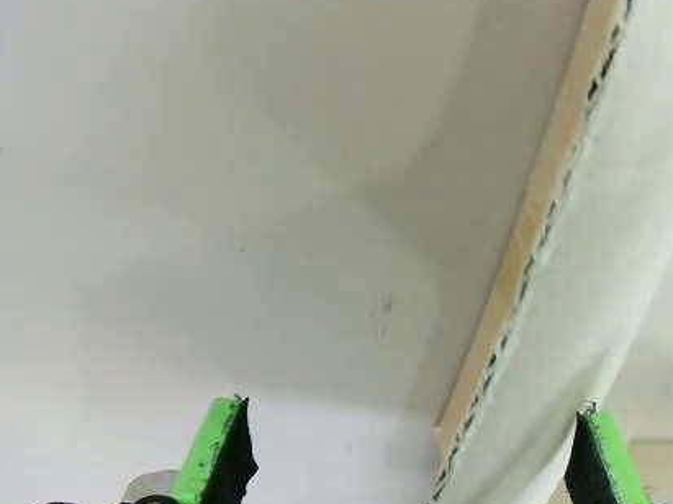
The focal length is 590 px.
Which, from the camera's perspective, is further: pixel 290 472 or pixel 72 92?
pixel 290 472

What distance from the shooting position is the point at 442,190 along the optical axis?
257mm

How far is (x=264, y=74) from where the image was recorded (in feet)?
0.754

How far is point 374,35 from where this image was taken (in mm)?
227

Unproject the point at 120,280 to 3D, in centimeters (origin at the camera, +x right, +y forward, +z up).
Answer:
(-10.0, 26.2, -1.3)

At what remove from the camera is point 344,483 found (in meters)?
0.329

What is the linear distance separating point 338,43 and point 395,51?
23 millimetres

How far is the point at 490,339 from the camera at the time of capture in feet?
0.932

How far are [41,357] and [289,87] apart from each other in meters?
0.183

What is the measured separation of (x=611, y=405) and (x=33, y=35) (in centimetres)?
34.9

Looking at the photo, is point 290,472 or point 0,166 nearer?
point 0,166

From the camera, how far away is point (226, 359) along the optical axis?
284 millimetres

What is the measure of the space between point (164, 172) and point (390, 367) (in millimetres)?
145

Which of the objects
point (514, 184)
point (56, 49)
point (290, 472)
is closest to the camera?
point (56, 49)

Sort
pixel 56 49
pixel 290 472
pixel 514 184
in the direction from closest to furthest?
pixel 56 49
pixel 514 184
pixel 290 472

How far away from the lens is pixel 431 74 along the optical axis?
0.235 meters

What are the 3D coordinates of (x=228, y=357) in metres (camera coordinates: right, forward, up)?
(-0.053, 0.284, -0.051)

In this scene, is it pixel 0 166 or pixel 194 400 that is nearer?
pixel 0 166

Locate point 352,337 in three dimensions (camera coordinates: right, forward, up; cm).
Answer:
(0.8, 28.6, -4.2)

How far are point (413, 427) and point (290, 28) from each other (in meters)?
0.215

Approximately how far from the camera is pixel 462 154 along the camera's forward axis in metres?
0.251

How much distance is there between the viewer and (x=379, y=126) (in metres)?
0.243

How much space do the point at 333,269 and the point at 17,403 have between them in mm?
190
